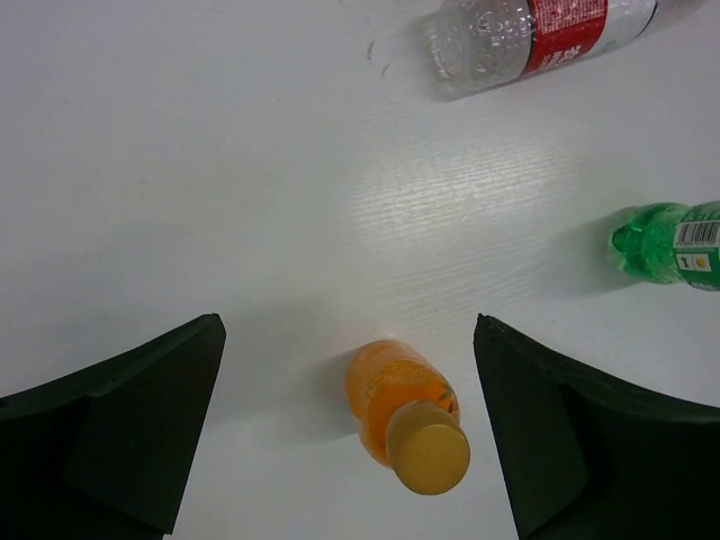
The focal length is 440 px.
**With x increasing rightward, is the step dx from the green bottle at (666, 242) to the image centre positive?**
No.

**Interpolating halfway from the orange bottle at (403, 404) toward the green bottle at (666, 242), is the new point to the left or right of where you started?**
Right.

